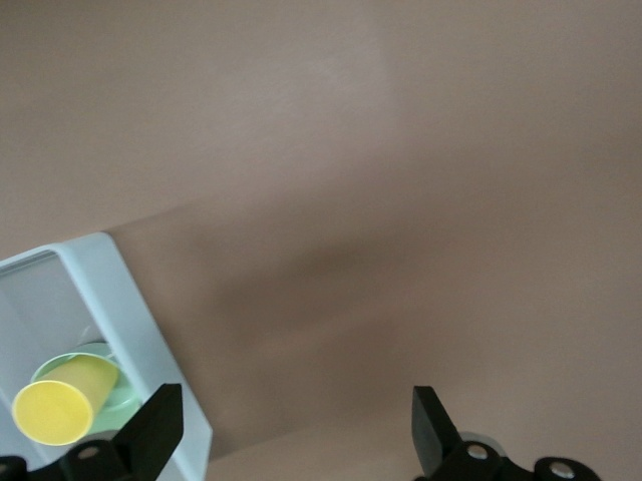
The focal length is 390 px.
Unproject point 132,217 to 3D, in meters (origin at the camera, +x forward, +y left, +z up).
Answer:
(0.442, 0.218, 0.031)

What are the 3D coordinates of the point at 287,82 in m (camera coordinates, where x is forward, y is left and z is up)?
(0.415, 0.039, 0.174)

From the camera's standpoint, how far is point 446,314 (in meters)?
0.498

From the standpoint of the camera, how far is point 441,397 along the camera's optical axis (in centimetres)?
53.1

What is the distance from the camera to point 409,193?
1.492ft

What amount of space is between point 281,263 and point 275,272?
14mm

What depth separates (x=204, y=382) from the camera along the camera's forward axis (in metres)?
0.503

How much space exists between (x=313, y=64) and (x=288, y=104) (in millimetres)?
49

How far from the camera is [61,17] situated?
1.270 feet

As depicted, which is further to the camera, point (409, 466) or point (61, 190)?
point (409, 466)

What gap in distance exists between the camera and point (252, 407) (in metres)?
0.517

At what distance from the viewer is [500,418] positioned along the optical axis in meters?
0.547

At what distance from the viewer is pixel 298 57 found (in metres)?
0.409

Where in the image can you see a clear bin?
[112, 291]

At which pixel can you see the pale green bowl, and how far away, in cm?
(122, 397), 49.7 cm

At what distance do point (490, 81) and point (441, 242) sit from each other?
18.7 centimetres

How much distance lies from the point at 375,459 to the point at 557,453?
27.2 centimetres

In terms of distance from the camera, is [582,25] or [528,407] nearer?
[582,25]

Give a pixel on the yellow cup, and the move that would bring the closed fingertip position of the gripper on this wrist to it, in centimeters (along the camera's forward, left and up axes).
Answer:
[62,403], offset (23.1, 25.8, -10.1)

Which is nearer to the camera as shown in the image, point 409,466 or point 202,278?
point 202,278
